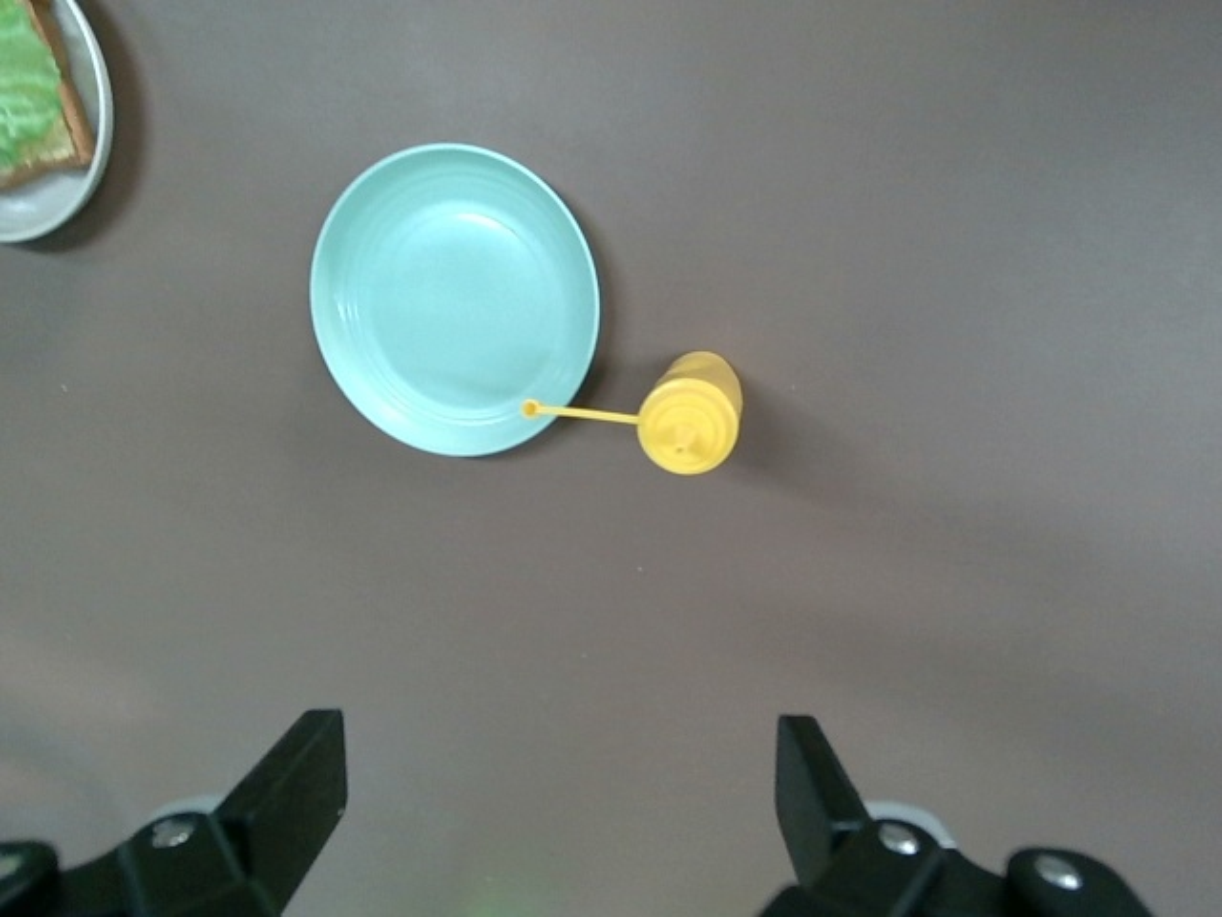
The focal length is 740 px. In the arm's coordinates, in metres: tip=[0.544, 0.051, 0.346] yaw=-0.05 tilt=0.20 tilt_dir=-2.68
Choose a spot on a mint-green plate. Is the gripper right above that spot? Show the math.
Mint-green plate: pixel (451, 277)
Going straight down, the gripper lands at: (685, 440)
Offset right in the picture ≈ -0.158 m
Offset up in the picture ≈ 0.109 m
Picture right, in the arm's axes = (cos(yaw), sin(yaw)) = (cos(-0.05), sin(-0.05)) = (0.999, -0.050)
Picture up, in the arm's axes = (-sin(yaw), cos(yaw)) = (0.050, 0.999)
Move = offset right × picture right + offset up × picture up = -0.158 × (0.999, -0.050) + 0.109 × (0.050, 0.999) = (-0.152, 0.117) m
Target = tip + move = (0.544, 0.051) + (-0.152, 0.117) = (0.392, 0.168) m
Distance to move = √((-0.152)² + 0.117²) = 0.192 m
Lined up (within 0.02 m)? 0.192 ≥ 0.02, so no
